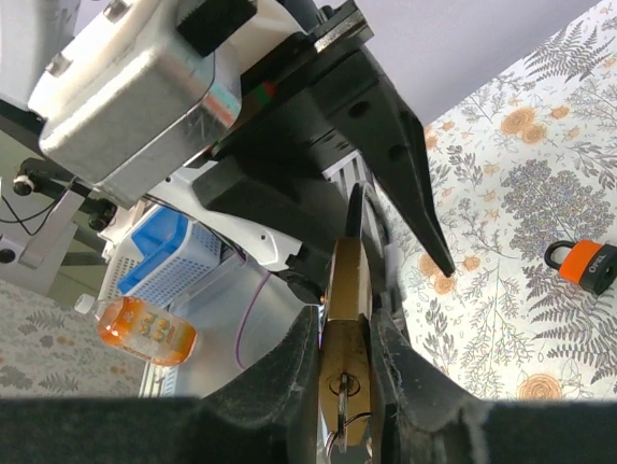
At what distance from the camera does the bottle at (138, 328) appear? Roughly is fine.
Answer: 77 centimeters or so.
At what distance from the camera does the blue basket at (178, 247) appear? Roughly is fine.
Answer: 88 centimeters or so.
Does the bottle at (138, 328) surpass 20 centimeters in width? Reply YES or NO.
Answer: NO.
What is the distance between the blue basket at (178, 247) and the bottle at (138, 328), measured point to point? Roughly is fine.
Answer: The distance is about 18 centimeters.
